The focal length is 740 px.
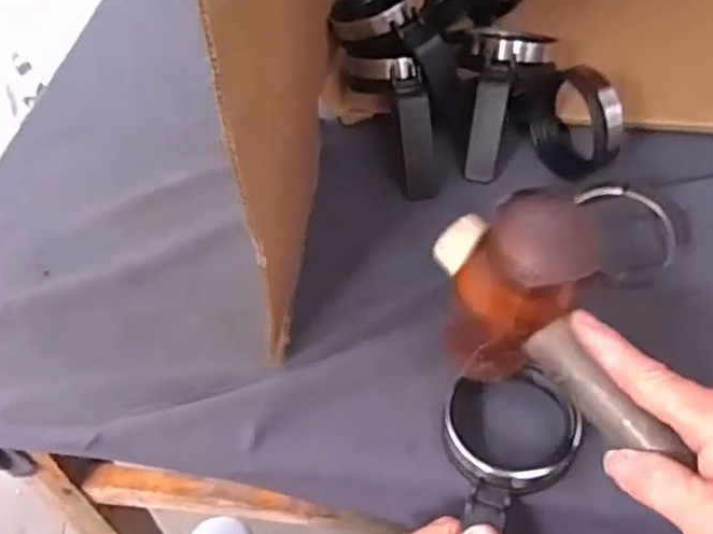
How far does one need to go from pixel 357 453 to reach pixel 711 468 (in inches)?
7.34

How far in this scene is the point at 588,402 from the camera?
0.333m

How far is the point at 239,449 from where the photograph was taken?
396 millimetres

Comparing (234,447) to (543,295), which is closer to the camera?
(543,295)

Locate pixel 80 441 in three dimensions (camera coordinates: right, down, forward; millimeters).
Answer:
(-151, 97, 405)

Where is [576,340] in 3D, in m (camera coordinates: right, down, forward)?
(0.101, 0.034, 0.331)

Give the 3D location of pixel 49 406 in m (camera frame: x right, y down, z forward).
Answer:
(-0.170, 0.078, 0.410)

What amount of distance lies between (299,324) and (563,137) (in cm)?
23.6

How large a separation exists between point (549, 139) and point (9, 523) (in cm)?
79.1

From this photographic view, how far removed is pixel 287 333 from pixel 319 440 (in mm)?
73

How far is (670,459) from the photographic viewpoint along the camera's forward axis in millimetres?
299

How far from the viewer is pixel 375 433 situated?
408 millimetres

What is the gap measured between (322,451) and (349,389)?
38mm

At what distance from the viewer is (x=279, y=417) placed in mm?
401

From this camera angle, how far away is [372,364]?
41.5cm

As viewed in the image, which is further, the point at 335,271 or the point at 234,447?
the point at 335,271

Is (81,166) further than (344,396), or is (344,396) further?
(81,166)

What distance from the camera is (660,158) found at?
52.0 cm

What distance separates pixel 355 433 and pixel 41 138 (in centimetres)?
33.7

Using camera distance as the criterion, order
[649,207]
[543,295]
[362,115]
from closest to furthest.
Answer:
[543,295]
[649,207]
[362,115]

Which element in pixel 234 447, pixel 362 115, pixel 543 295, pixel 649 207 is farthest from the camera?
pixel 362 115

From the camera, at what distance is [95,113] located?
1.923 feet

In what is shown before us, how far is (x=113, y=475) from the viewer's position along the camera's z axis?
551 millimetres
